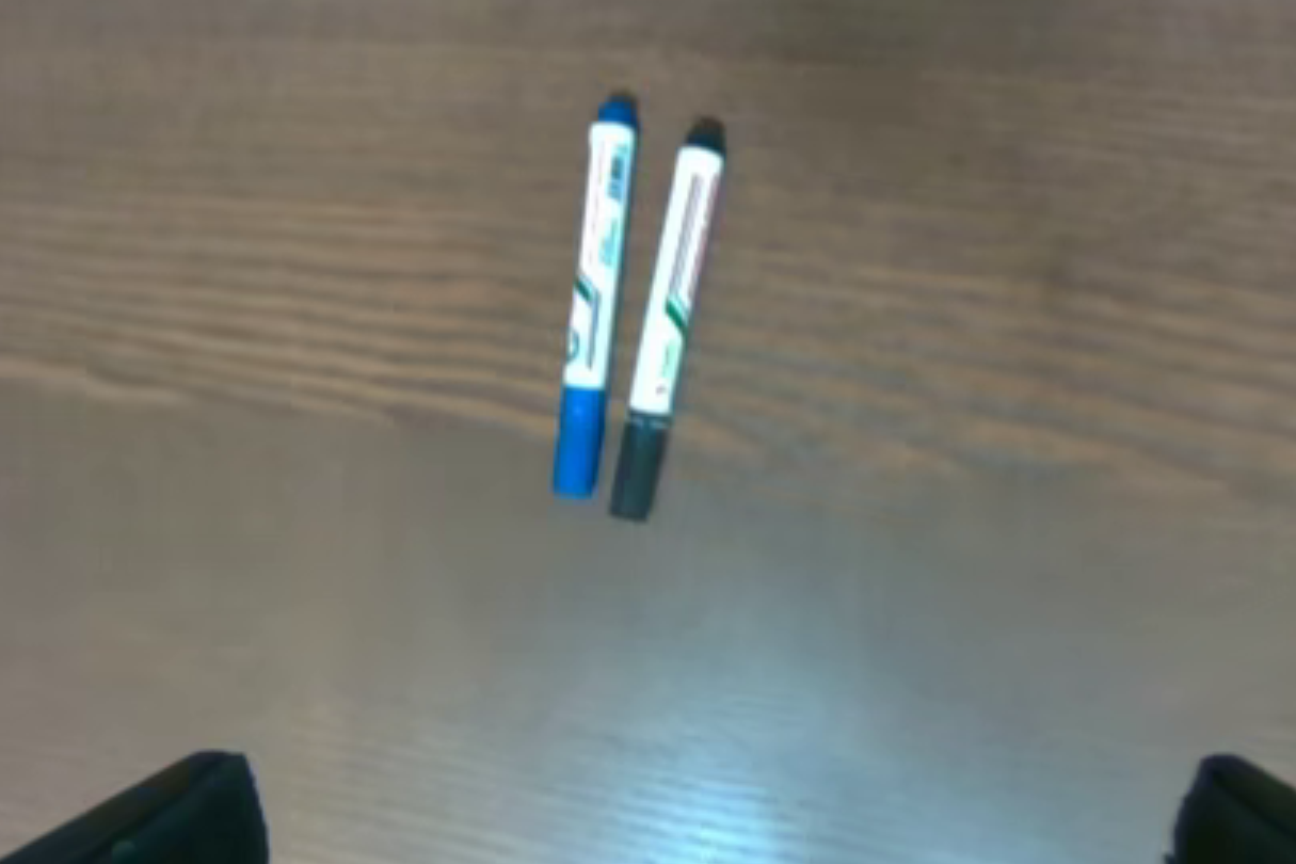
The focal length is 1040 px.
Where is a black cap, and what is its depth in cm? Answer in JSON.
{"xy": [648, 430], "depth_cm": 36.2}
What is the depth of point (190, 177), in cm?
40.2
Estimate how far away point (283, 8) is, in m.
0.399
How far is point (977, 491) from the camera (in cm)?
35.9
